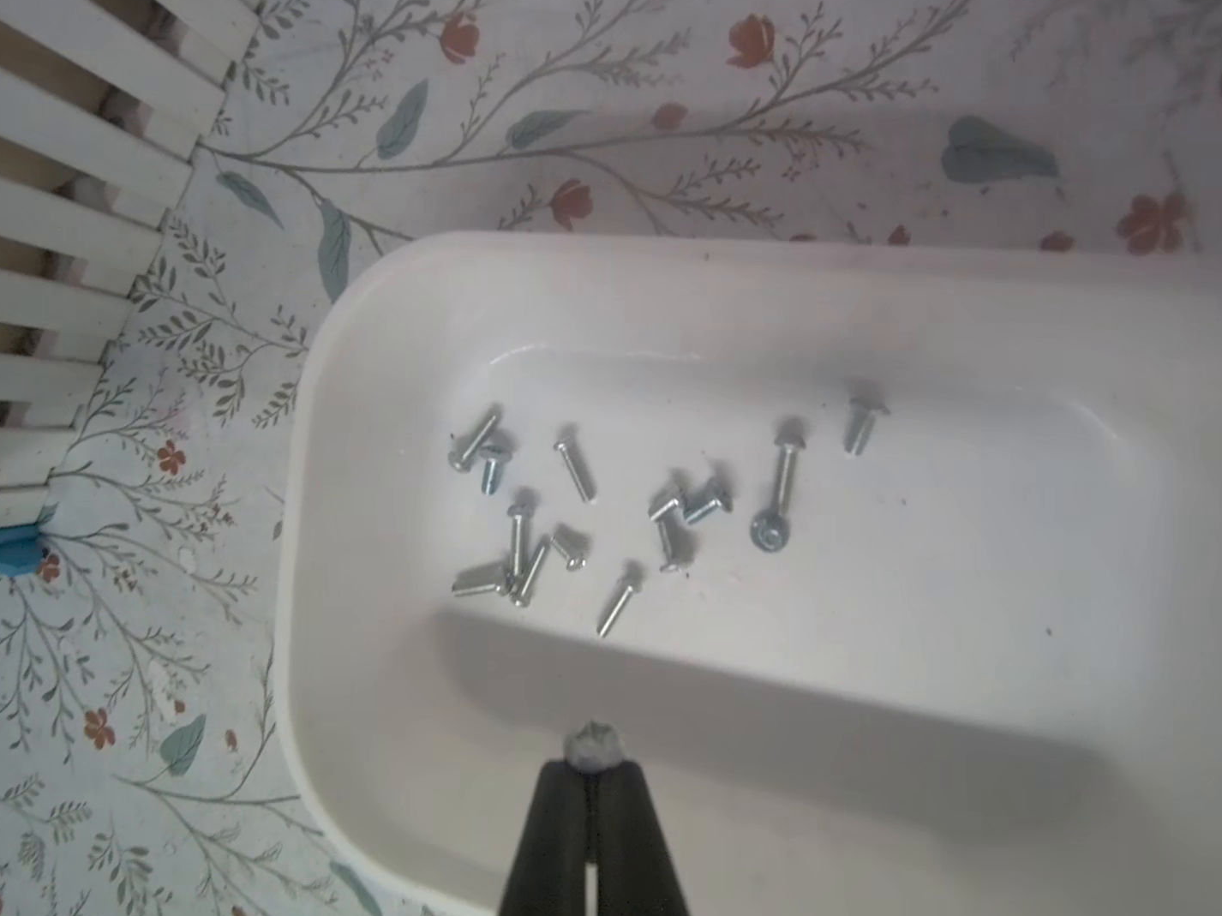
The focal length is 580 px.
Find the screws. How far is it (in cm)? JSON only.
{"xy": [577, 473], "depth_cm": 20.3}
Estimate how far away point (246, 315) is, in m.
0.248
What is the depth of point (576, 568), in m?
0.205
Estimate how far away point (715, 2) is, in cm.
19.5
